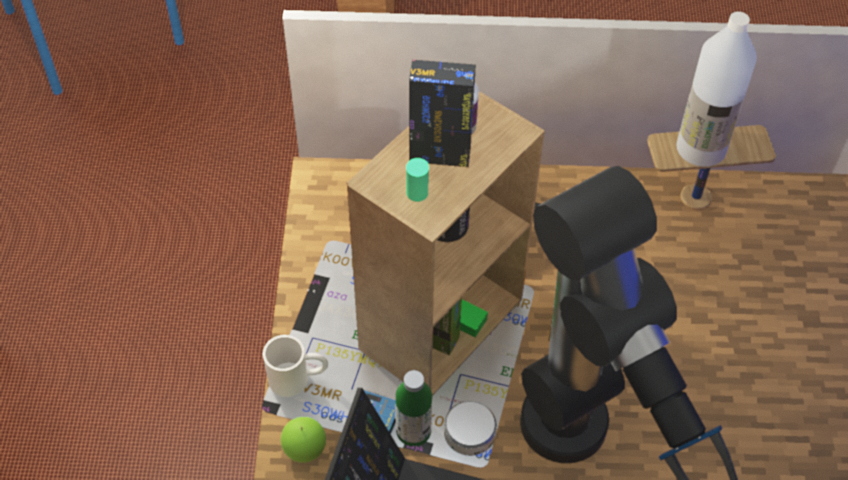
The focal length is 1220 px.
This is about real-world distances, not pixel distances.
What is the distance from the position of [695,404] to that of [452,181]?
2.043ft

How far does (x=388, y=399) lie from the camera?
6.575 ft

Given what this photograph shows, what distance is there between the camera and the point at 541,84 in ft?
7.61

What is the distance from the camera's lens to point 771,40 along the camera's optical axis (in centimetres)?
220.5

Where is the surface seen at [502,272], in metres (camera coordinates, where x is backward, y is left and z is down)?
(-2.122, -0.136, 0.056)

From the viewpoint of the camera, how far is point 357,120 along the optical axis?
2419 mm

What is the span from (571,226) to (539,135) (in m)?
0.29

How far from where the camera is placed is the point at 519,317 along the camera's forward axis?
2129 mm

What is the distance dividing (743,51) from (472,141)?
1.609ft

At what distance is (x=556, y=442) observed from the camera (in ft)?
6.40

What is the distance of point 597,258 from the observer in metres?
1.54

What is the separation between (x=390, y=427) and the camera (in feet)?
6.48

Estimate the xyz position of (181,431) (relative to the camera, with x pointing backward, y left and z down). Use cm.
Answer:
(-286.5, 56.7, 44.8)

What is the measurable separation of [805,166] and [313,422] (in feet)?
3.87

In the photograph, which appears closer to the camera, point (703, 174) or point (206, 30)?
point (703, 174)

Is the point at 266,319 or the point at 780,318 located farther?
the point at 266,319

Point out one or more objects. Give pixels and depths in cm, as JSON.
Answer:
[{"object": "can", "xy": [470, 428], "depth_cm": 196.4}, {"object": "cylinder", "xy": [417, 180], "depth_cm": 166.8}]

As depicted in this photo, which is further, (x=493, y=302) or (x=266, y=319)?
(x=266, y=319)
